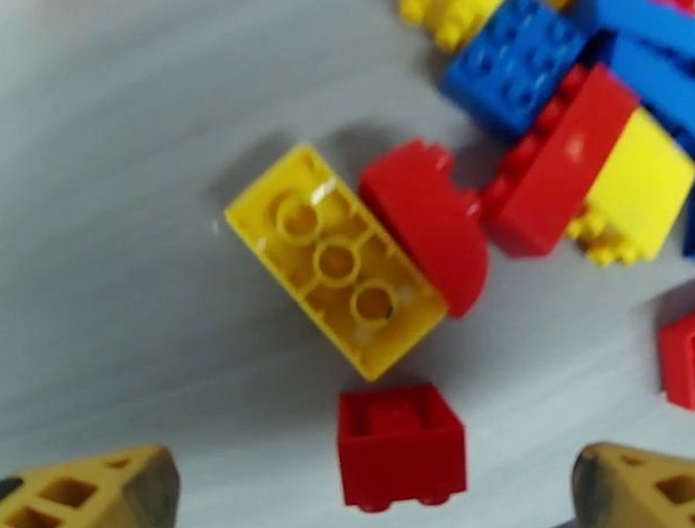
Q: how far behind the surface at (x=336, y=338), depth-wise, is the surface at (x=434, y=140)?
A) 5 cm
B) 1 cm
C) 2 cm
A: C)
Q: Work out how far the surface at (x=429, y=457) is from the camera's viewpoint.
A) 18 cm
B) 11 cm
C) 50 cm
D) 30 cm
A: B)
Q: What distance separates the surface at (x=403, y=71) from the camera?
A) 8 cm
B) 16 cm
C) 2 cm
D) 4 cm
A: B)
Q: Depth estimate for the surface at (x=509, y=63), please.
A) 14 cm
B) 30 cm
A: A)
